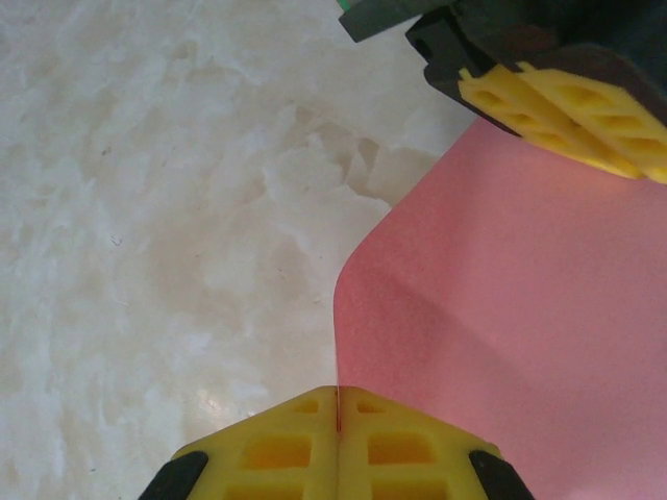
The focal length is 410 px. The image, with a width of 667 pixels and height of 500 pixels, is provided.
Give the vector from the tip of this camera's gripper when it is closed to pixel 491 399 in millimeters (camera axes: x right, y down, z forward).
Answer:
(43, 5, 19)

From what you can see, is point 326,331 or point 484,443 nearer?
point 484,443

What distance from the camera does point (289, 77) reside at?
18.7cm

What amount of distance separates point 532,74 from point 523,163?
0.184ft

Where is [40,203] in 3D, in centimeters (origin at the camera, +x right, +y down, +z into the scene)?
(-15.7, -2.7, 21.6)

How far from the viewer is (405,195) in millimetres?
146

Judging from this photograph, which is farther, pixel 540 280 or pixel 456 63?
pixel 540 280

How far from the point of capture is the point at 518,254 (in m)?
0.12

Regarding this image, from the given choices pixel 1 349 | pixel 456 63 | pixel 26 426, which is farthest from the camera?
pixel 1 349

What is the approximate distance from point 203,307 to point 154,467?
0.06 m

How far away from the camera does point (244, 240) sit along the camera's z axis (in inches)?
6.40

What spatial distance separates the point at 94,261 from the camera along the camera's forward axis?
0.613 feet

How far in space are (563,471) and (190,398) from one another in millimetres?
117

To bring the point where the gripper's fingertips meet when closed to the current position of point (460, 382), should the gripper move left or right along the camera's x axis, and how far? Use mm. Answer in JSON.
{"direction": "right", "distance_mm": 36}

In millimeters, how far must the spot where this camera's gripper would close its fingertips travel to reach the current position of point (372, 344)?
40

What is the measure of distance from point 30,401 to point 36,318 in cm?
3.7

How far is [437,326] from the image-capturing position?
12.5 cm

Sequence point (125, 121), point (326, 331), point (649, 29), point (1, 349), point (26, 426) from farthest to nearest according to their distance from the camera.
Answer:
point (125, 121) → point (1, 349) → point (26, 426) → point (326, 331) → point (649, 29)

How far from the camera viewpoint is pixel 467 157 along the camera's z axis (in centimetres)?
13.9

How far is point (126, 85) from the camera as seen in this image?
228 mm

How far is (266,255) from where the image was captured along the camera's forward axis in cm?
15.6

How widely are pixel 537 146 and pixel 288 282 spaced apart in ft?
0.31

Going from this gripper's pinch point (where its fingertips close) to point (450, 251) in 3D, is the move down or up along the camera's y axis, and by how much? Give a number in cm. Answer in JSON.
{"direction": "up", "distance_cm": 3.6}

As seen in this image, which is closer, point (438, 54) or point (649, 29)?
point (649, 29)

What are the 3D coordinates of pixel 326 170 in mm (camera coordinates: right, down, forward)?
(-3, -33, 161)

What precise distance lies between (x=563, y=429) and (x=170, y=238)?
15.7cm

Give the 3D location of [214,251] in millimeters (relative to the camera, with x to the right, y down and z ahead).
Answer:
(-48, -1, 166)
